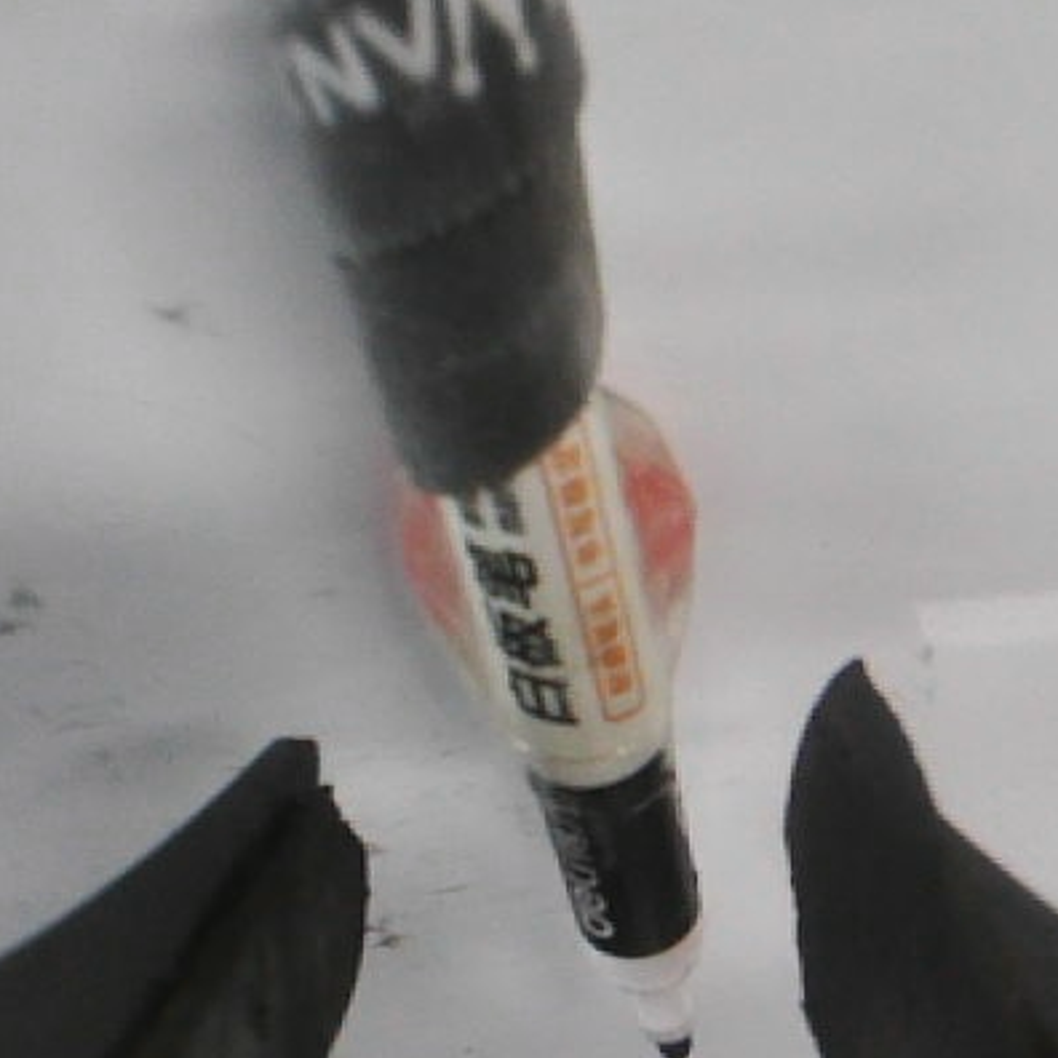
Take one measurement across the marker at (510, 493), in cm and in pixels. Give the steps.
True size ~ 2.6 cm
Endpoints: (404, 521), (667, 452)
Size in pixels = sqrt((667 - 404)**2 + (521 - 452)**2) = 272 px
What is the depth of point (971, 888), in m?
0.089
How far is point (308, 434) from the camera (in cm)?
13.0
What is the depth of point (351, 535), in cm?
13.7
